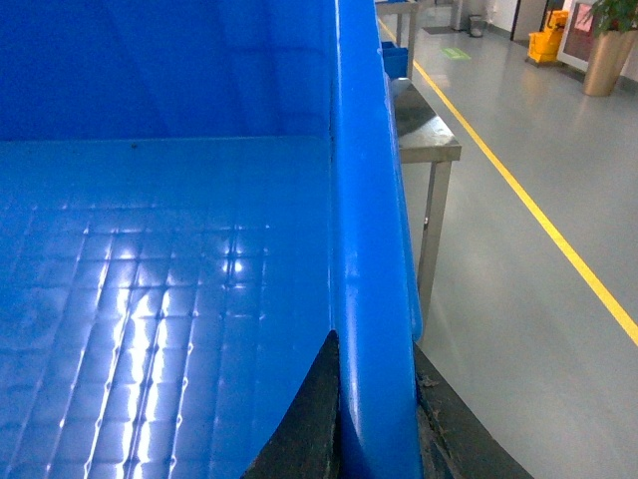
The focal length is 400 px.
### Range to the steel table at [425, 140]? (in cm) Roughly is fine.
100 centimetres from the camera.

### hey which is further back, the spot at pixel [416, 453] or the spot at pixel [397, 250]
The spot at pixel [397, 250], by depth.

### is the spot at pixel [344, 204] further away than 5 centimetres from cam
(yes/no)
Yes.

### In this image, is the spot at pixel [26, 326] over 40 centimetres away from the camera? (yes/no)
No.

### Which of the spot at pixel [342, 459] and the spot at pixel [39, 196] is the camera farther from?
I'd go with the spot at pixel [39, 196].

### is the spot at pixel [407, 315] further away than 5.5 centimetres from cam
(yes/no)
Yes.

